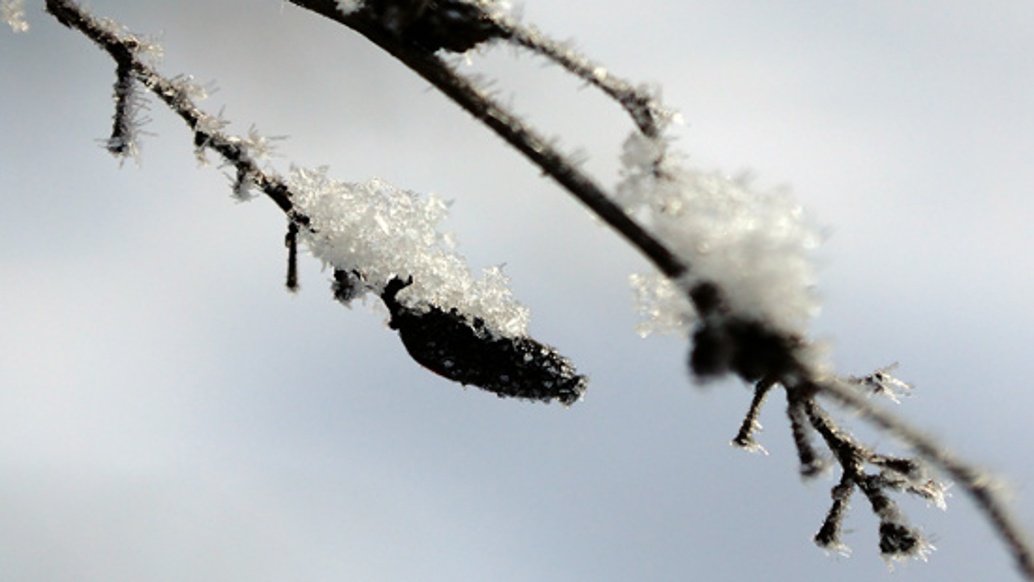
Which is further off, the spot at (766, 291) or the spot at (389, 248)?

spot at (389, 248)

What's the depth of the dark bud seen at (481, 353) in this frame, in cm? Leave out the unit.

8.3

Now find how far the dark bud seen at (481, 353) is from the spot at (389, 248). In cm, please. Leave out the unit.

1.2

